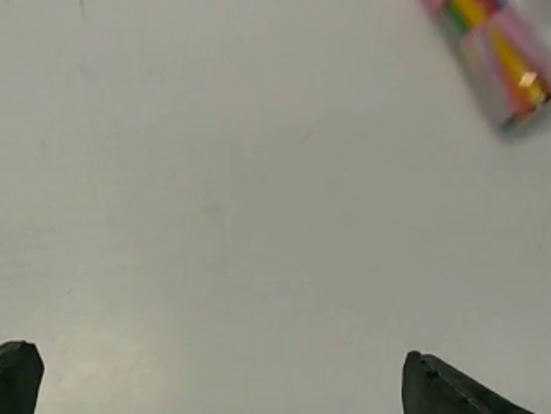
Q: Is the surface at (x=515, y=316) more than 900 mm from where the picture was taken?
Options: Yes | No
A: No
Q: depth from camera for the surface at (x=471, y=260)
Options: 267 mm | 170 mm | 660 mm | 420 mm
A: 420 mm
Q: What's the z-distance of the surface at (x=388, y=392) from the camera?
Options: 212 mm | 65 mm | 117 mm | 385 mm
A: 385 mm
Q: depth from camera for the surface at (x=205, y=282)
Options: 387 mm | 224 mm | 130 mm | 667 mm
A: 387 mm
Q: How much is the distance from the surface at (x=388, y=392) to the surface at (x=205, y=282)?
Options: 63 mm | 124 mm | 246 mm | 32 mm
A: 124 mm
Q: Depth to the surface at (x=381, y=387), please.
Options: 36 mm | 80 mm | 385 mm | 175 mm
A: 385 mm
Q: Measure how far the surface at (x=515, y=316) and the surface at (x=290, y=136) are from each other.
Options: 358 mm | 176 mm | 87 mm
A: 176 mm
